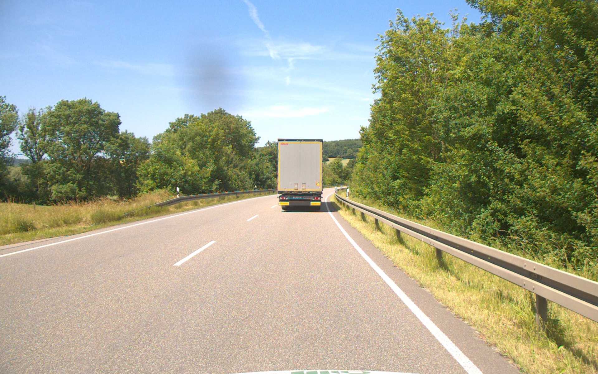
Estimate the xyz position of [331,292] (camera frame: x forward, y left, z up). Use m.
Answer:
(7.33, -0.40, -1.51)

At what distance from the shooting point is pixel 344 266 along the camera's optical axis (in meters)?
9.51

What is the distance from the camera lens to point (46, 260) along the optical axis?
32.7 feet

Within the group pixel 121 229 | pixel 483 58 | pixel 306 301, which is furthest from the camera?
pixel 121 229

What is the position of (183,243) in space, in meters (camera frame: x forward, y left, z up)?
(12.98, 3.10, -1.46)

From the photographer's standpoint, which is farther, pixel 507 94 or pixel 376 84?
pixel 376 84

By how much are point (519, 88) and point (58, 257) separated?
10.9 meters

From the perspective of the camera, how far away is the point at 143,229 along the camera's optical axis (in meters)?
16.8

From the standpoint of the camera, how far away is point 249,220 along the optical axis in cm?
2160

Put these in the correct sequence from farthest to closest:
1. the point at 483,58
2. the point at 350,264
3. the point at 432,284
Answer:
the point at 483,58
the point at 350,264
the point at 432,284

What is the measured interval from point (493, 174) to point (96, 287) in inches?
406

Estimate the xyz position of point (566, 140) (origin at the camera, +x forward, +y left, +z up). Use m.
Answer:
(10.18, -5.31, 0.84)

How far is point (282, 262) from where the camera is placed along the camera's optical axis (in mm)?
9912

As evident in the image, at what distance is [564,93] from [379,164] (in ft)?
93.3

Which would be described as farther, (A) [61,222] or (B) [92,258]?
(A) [61,222]

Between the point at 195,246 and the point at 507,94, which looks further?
the point at 507,94

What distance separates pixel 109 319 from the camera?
574 cm

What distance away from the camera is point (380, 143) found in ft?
113

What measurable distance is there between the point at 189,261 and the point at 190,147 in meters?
41.4

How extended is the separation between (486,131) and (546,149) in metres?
1.66

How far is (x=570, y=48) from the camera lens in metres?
11.4

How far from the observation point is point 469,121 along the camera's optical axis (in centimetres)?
1394

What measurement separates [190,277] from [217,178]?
4230cm
